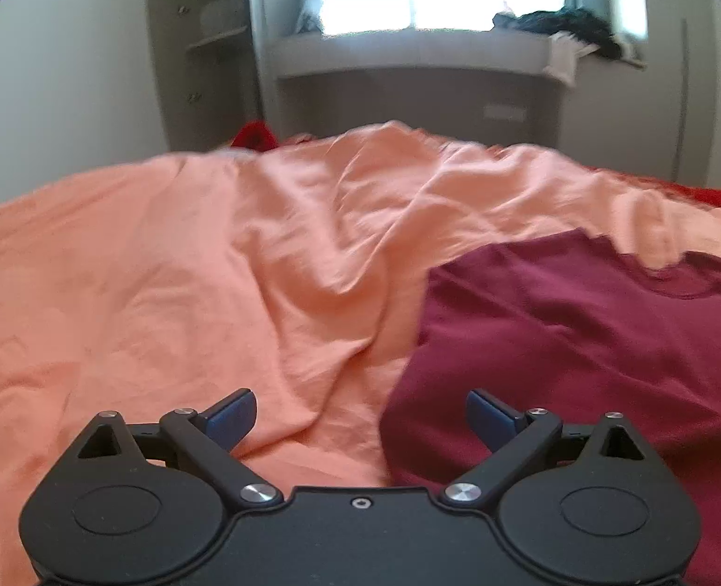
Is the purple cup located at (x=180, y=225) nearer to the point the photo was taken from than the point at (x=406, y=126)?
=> not visible
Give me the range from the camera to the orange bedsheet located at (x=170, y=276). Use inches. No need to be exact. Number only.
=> 11
